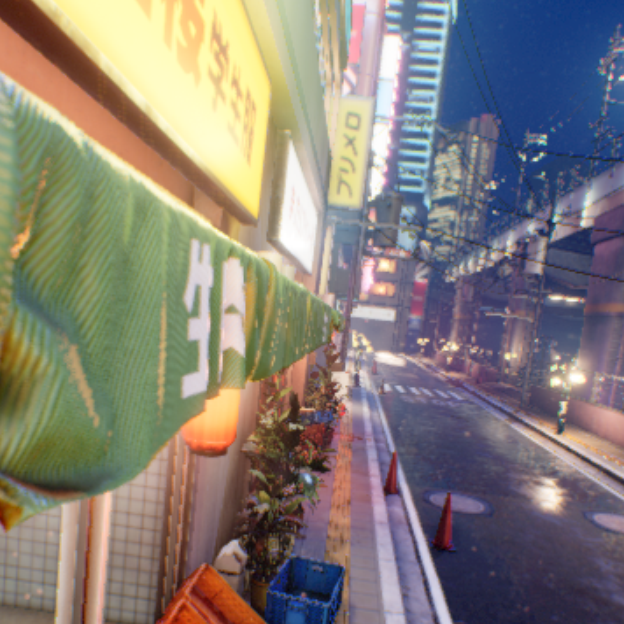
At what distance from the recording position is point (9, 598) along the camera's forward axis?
509 cm

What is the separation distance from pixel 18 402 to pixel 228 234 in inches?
197

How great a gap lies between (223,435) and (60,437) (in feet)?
13.0

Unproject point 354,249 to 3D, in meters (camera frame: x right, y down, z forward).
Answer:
(1.37, -1.90, 18.57)

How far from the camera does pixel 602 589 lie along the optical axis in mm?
7420

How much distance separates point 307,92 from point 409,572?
21.5 ft

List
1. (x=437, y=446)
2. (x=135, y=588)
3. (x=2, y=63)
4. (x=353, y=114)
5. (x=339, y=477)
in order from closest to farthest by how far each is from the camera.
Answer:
(x=2, y=63) → (x=135, y=588) → (x=339, y=477) → (x=353, y=114) → (x=437, y=446)

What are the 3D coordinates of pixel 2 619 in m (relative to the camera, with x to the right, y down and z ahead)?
(-2.87, 2.85, 4.83)

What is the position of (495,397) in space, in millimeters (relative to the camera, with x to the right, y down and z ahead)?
(9732, 4646, 29619)

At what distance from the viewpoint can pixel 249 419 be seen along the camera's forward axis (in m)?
7.53

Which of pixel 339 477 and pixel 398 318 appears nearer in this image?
pixel 339 477

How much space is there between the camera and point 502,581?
7341 millimetres

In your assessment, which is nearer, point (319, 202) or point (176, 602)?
point (176, 602)

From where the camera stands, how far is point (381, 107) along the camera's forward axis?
161 feet

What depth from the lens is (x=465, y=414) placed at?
76.3ft

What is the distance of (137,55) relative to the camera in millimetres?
2641

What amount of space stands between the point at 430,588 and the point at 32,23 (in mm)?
7113

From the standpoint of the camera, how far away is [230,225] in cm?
537

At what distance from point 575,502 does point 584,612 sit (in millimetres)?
5536

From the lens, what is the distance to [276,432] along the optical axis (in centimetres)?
791

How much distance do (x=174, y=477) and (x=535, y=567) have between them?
601cm

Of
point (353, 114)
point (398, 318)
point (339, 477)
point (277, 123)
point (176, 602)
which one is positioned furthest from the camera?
point (398, 318)
